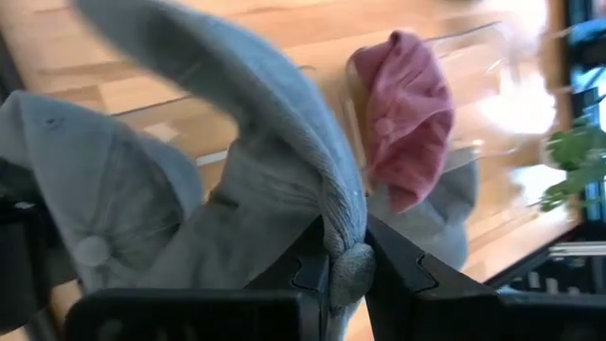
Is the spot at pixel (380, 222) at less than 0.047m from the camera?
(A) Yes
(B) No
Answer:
(B)
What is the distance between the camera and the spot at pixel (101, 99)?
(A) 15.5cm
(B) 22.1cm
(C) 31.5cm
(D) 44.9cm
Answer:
(C)
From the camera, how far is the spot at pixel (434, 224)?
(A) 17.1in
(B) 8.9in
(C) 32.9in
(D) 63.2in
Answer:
(A)
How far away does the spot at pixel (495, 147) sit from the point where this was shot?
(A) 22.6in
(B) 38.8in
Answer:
(A)
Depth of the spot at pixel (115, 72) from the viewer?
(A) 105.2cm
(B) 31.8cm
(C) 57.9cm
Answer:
(B)
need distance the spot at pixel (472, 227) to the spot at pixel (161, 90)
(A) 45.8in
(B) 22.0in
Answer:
(B)
